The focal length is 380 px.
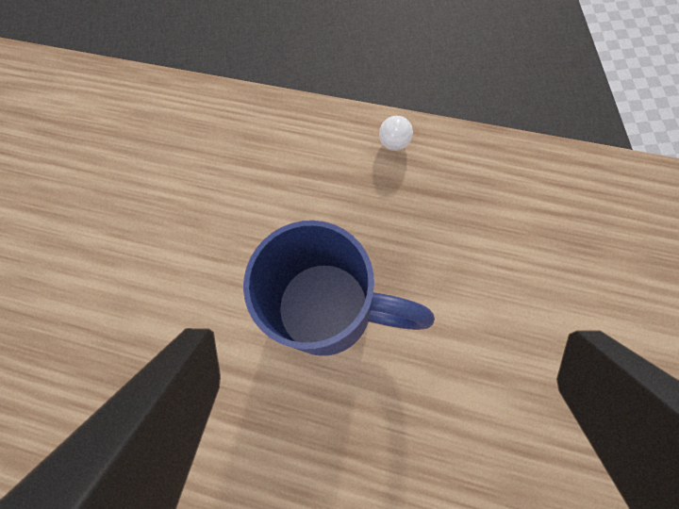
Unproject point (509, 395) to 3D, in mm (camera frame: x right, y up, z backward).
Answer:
(111, -92, -250)

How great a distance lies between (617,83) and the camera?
4.014ft

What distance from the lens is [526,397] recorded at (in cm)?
24.9

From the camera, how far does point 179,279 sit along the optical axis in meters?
0.285

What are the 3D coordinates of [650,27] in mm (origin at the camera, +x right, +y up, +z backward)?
(1034, 755, -1279)

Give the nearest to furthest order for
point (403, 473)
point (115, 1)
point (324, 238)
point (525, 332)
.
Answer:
1. point (324, 238)
2. point (403, 473)
3. point (525, 332)
4. point (115, 1)

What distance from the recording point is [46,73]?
34.9 cm

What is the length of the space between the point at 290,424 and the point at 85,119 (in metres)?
0.306

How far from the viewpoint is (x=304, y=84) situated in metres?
0.332

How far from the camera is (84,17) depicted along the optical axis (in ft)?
1.210

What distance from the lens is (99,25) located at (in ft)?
1.196

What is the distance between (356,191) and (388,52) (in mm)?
138

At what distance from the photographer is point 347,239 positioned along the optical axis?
0.201 metres

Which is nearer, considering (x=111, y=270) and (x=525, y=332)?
(x=525, y=332)

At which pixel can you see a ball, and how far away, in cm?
(395, 133), 28.5 cm

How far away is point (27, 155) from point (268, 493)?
1.085ft

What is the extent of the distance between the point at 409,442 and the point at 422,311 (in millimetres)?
101

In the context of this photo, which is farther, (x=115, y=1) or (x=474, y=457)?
(x=115, y=1)

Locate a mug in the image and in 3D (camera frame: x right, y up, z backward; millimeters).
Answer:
[320,290], at (-14, -26, -273)
